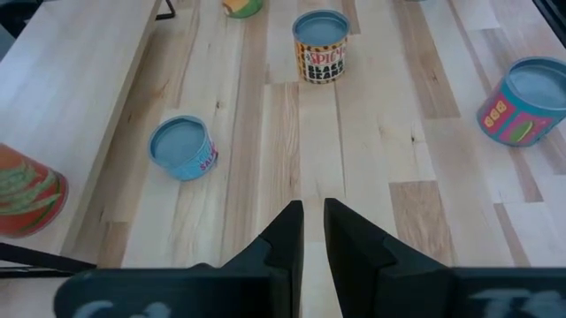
Please check if the small salmon can at [183, 151]'s width goes beyond 1 inch. Return a boolean. -> true
What's the distance to the small salmon can at [183, 151] from the camera position? Spell it out. -> twelve inches
